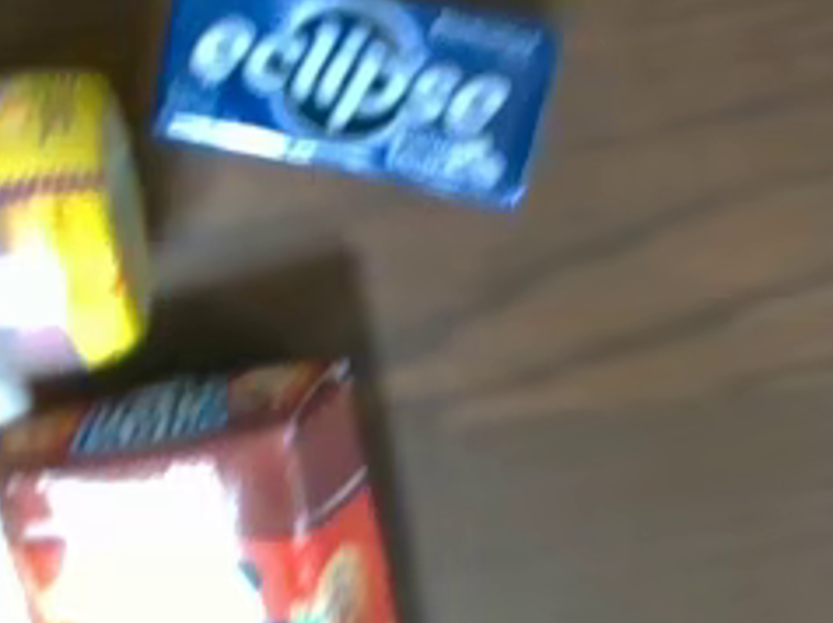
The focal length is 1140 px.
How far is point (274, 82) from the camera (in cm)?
22.6
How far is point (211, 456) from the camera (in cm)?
21.9
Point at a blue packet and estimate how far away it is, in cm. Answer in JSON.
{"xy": [334, 75], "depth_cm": 22.6}
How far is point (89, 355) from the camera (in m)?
0.212
